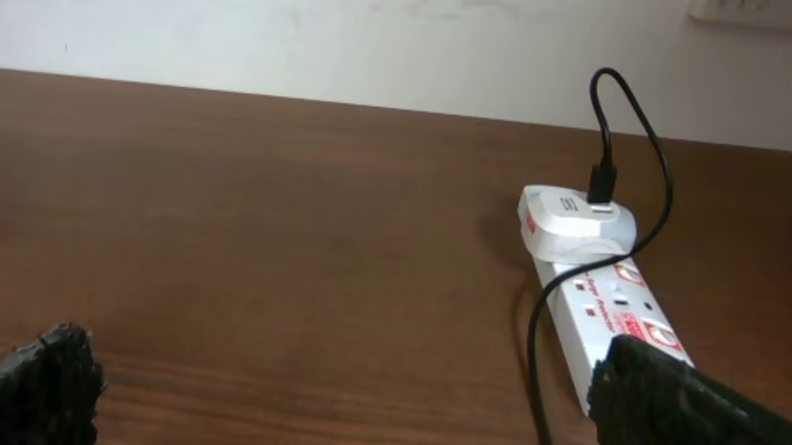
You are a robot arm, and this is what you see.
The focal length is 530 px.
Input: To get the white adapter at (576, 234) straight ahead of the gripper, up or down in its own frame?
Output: down
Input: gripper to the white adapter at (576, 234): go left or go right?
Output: right
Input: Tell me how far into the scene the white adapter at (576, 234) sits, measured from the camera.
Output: 34.6 cm
